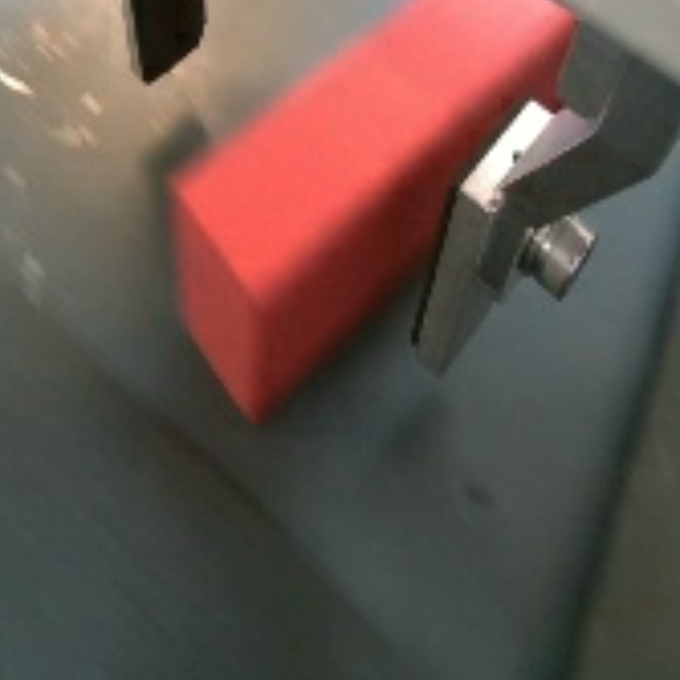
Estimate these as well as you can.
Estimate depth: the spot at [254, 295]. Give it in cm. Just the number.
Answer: 11.1
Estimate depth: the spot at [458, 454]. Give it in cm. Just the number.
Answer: 14.8
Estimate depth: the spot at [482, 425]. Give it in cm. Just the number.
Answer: 15.1
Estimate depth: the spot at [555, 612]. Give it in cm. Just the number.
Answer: 13.8
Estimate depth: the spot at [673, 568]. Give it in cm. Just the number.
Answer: 12.6
